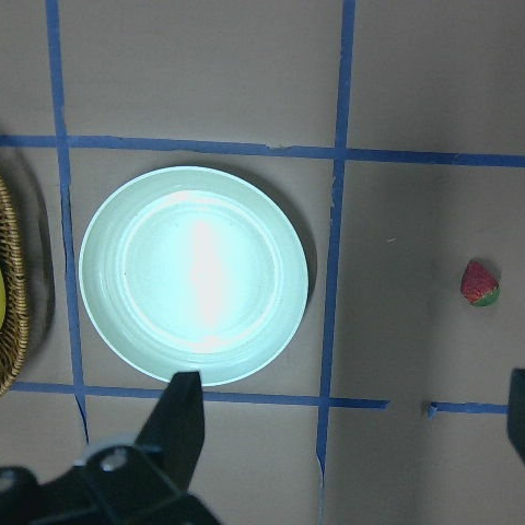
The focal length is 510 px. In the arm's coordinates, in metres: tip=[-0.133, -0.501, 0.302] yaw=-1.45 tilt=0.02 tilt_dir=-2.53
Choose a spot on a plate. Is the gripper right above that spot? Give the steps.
Plate: pixel (194, 265)
Where the gripper would land: (336, 229)
Error right in the image ~ -0.127 m
Error up in the image ~ -0.030 m
Image right, in the arm's axes = (cos(yaw), sin(yaw)) = (cos(-1.45), sin(-1.45)) = (0.121, -0.993)
Image up, in the arm's axes = (-sin(yaw), cos(yaw)) = (0.993, 0.121)
Move = error right * image right + error up * image up = -0.127 * (0.121, -0.993) + (-0.030) * (0.993, 0.121) = (-0.045, 0.122) m
New position = tip + move = (-0.133, -0.501) + (-0.045, 0.122) = (-0.178, -0.379) m
Length of the move = sqrt((-0.045)**2 + 0.122**2) = 0.130 m
Lined up (within 0.02 m)? 0.130 >= 0.02, so no
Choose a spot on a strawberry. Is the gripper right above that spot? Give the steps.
Strawberry: pixel (478, 284)
Where the gripper would land: (336, 229)
Error right in the image ~ 0.122 m
Error up in the image ~ -0.046 m
Image right, in the arm's axes = (cos(yaw), sin(yaw)) = (cos(-1.45), sin(-1.45)) = (0.121, -0.993)
Image up, in the arm's axes = (-sin(yaw), cos(yaw)) = (0.993, 0.121)
Move = error right * image right + error up * image up = 0.122 * (0.121, -0.993) + (-0.046) * (0.993, 0.121) = (-0.031, -0.127) m
New position = tip + move = (-0.133, -0.501) + (-0.031, -0.127) = (-0.164, -0.628) m
Length of the move = sqrt((-0.031)**2 + (-0.127)**2) = 0.131 m
Lined up (within 0.02 m)? 0.131 >= 0.02, so no
